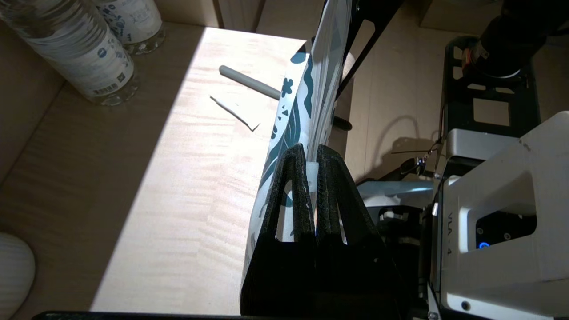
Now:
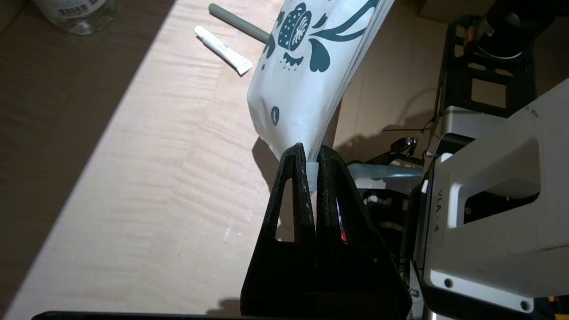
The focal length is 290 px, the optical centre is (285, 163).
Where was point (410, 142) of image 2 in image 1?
[418, 162]
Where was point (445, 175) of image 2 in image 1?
[453, 199]
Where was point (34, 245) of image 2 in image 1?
[86, 300]
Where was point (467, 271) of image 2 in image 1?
[483, 294]
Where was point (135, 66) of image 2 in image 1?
[159, 130]
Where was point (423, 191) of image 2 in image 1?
[434, 213]
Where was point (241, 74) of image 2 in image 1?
[252, 129]
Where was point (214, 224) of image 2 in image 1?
[239, 272]
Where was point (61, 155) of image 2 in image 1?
[102, 218]
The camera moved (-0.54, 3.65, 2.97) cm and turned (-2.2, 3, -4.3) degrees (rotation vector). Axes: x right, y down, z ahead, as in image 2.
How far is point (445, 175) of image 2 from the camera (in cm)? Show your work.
Match in image 1: (453, 199)
Lens distortion: small
With the camera's turn undone = (453, 199) rotated by (2.2, -3, 4.3) degrees = (430, 198)
Shift in y = 198 - 175 = 23 px
Pixels from centre = 198 - 163 = 35 px
Depth = (focal length * move down - pixels from centre * move ahead) / shift = (290 * 3.65 - 35 * 2.97) / 23 = (1058.5 - 103.95) / 23 = 954.55 / 23 = 41.5 cm
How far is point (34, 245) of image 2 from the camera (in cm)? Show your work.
Match in image 1: (86, 300)
Lens distortion: small
With the camera's turn undone = (86, 300) rotated by (2.2, -3, 4.3) degrees = (57, 276)
Shift in y = 276 - 245 = 31 px
Pixels from centre = 276 - 163 = 113 px
Depth = (focal length * move down - pixels from centre * move ahead) / shift = (290 * 3.65 - 113 * 2.97) / 31 = (1058.5 - 335.61) / 31 = 722.89 / 31 = 23.3 cm
